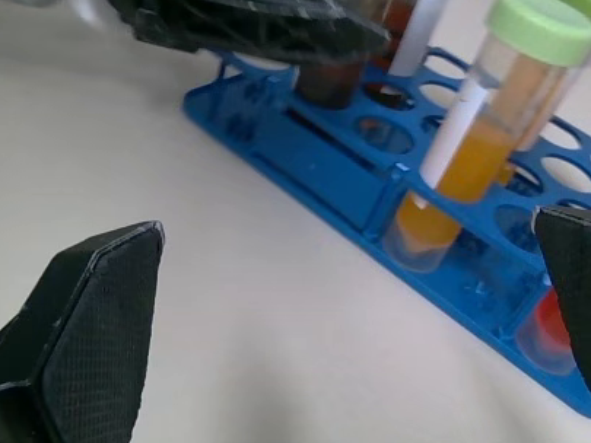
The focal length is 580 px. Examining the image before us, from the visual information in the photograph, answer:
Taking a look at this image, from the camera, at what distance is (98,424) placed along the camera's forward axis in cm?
7.3

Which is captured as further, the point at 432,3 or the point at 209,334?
the point at 432,3

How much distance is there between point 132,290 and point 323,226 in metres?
0.181

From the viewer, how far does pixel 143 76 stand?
304 millimetres

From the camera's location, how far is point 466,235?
25.1 centimetres

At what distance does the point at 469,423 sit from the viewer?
210 millimetres

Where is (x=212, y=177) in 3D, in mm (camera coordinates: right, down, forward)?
(-37, -20, 267)

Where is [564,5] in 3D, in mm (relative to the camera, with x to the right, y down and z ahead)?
(92, -75, 197)

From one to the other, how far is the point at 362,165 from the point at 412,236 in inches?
1.45

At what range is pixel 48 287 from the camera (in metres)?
0.073

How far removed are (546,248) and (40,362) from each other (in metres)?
0.083

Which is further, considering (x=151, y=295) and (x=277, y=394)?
(x=277, y=394)

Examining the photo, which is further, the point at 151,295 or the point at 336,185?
the point at 336,185

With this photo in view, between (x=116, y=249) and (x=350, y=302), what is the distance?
0.162 meters

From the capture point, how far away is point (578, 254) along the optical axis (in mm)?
90

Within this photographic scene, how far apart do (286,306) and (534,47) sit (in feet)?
0.416

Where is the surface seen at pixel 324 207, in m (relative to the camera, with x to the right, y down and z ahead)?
(0.014, -0.006, 0.264)

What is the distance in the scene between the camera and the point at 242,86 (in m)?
0.283

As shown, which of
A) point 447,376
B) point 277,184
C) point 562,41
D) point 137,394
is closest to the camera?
point 137,394

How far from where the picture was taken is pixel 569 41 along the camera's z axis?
0.182m

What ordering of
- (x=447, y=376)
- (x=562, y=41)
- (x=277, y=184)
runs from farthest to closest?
(x=277, y=184)
(x=447, y=376)
(x=562, y=41)

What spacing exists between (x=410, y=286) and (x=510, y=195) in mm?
57

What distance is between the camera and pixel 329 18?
0.176 m
